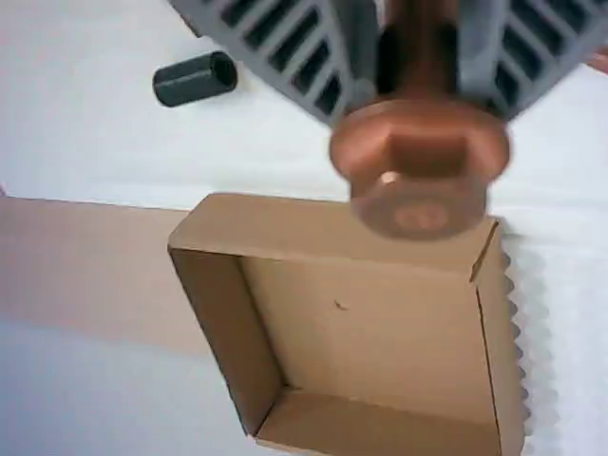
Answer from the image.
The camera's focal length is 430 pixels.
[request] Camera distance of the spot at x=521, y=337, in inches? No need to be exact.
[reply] The camera is 16 inches from the spot at x=521, y=337.
